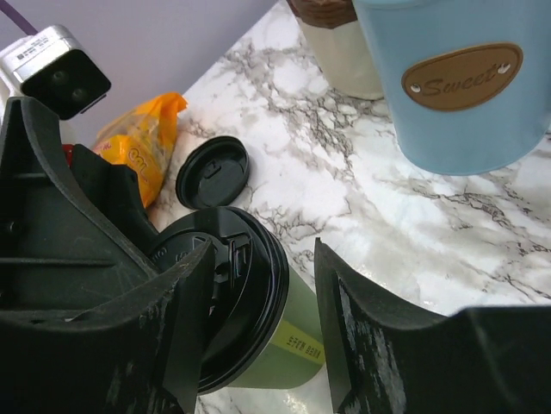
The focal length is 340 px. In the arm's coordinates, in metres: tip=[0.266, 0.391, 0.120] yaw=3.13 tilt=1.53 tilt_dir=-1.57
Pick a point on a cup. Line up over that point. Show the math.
Cup: at (264, 341)
Spot straight below the gripper: (264, 253)
Offset right in the image ≈ -0.006 m
Offset up in the image ≈ -0.034 m
Image right, in the arm's axes = (cos(yaw), sin(yaw)) = (cos(3.13), sin(3.13)) = (-1.000, 0.012)
Image up, in the arm's axes = (-sin(yaw), cos(yaw)) = (-0.012, -1.000)
Move = offset right × image right + offset up × image up = -0.006 × (-1.000, 0.012) + (-0.034) × (-0.012, -1.000) = (0.006, 0.034) m
Goal = tip + move = (0.266, 0.391) + (0.006, 0.034) = (0.272, 0.425) m
Length of the move = √(0.006² + 0.034²) = 0.035 m
Already lined up (within 0.02 m)? 0.035 ≥ 0.02, so no
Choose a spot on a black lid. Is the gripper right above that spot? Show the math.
Black lid: at (213, 176)
Spot straight below the gripper: (264, 253)
Offset right in the image ≈ -0.125 m
Offset up in the image ≈ 0.186 m
Image right, in the arm's axes = (cos(yaw), sin(yaw)) = (cos(3.13), sin(3.13)) = (-1.000, 0.012)
Image up, in the arm's axes = (-sin(yaw), cos(yaw)) = (-0.012, -1.000)
Move = offset right × image right + offset up × image up = -0.125 × (-1.000, 0.012) + 0.186 × (-0.012, -1.000) = (0.123, -0.188) m
Goal = tip + move = (0.266, 0.391) + (0.123, -0.188) = (0.389, 0.203) m
Length of the move = √(0.123² + (-0.188)²) = 0.225 m
Lined up (within 0.02 m)? 0.225 ≥ 0.02, so no
